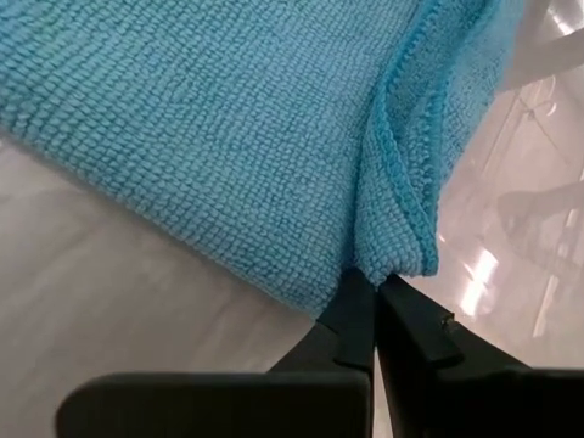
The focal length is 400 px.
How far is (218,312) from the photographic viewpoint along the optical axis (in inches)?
3.81

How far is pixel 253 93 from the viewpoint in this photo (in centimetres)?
9.6

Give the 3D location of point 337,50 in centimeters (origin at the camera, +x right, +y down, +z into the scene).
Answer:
(1.3, -4.8, 11.1)

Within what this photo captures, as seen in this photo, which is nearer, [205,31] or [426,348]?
[426,348]

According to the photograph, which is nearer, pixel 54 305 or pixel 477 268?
pixel 54 305

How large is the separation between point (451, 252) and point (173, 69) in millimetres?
108

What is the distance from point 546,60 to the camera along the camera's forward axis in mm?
179

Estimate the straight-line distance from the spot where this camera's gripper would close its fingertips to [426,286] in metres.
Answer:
0.035

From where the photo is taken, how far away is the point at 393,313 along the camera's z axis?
77 mm

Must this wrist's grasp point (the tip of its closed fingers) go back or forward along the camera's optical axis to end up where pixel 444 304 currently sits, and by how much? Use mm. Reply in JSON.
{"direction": "forward", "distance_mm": 28}

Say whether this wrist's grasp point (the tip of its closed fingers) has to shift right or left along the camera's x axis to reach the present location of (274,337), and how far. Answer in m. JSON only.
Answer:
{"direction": "left", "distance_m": 0.026}

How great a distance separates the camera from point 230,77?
94mm

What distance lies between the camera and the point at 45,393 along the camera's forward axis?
0.083 meters

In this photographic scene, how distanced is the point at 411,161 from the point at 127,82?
7.9cm

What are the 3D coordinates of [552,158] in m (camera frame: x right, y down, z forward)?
(0.126, -0.029, 0.178)

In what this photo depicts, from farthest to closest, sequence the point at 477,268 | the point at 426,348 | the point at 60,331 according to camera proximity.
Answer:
1. the point at 477,268
2. the point at 60,331
3. the point at 426,348

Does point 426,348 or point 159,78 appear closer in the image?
point 426,348

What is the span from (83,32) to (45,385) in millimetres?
70

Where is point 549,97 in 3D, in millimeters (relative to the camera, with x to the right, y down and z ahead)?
(125, -59, 178)

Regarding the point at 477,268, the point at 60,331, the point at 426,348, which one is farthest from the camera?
the point at 477,268

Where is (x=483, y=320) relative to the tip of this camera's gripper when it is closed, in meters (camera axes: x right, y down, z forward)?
(0.054, 0.020, 0.039)

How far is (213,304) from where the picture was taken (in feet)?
0.316

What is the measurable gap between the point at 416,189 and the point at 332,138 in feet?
0.090

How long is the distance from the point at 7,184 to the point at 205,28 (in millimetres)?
53

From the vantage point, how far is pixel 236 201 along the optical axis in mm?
90

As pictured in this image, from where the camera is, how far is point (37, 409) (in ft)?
0.268

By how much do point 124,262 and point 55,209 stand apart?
0.053ft
